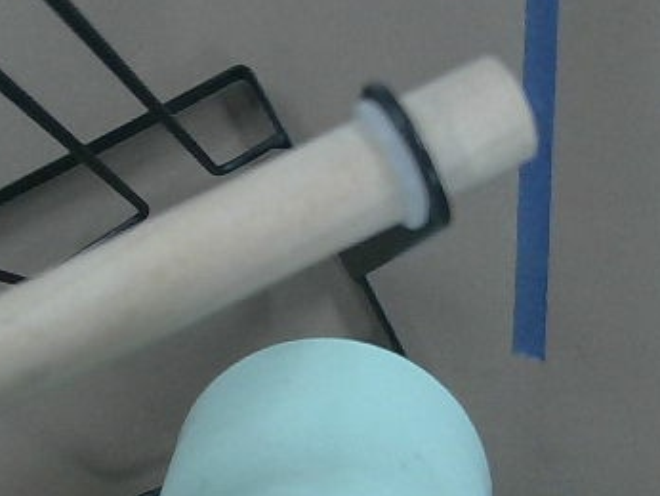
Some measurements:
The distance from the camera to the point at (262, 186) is 10.8 cm.
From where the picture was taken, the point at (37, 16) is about 28.7 cm away.
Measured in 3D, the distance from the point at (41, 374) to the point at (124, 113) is 19.3 cm.
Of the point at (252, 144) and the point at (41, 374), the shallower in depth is the point at (41, 374).
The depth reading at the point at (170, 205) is 28.4 cm.
